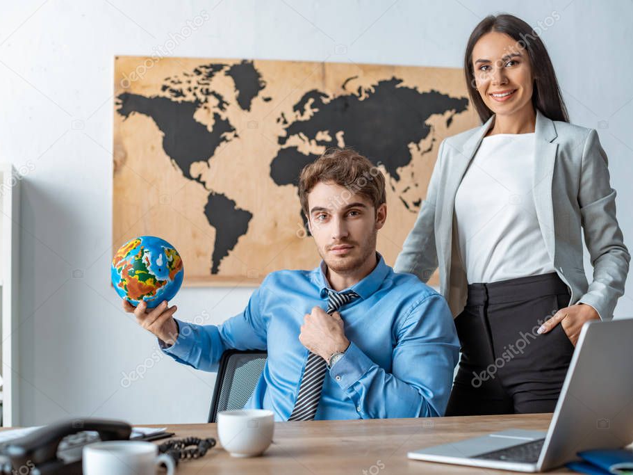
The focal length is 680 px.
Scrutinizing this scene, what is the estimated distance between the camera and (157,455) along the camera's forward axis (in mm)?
943

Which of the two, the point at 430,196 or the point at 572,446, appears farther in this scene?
the point at 430,196

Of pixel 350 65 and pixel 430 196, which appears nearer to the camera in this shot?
pixel 430 196

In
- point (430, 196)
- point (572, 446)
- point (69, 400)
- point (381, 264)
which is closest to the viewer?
point (572, 446)

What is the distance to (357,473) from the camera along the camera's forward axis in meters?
1.00

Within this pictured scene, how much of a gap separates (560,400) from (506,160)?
3.79 feet

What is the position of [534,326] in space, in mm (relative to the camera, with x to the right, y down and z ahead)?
(585, 239, 1844)

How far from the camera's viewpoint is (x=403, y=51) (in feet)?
10.4

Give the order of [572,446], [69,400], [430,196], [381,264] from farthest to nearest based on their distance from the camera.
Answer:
1. [69,400]
2. [430,196]
3. [381,264]
4. [572,446]

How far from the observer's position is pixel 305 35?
3097 mm

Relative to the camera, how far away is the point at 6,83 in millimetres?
2886

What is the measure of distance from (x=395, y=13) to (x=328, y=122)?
61 centimetres

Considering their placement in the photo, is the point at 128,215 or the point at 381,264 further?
the point at 128,215

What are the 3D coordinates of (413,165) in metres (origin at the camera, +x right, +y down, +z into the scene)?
(0.45, -0.33, 3.17)

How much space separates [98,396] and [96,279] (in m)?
0.50

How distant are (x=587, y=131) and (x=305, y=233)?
54.5 inches

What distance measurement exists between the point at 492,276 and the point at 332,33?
1633 mm

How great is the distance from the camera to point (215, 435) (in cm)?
125

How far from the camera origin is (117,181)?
2921 mm

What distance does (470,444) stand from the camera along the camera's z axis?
1.17 meters

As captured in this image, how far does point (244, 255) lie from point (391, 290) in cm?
136

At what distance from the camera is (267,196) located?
120 inches

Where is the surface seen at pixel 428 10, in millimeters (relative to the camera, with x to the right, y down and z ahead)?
(524, -1061, 3210)
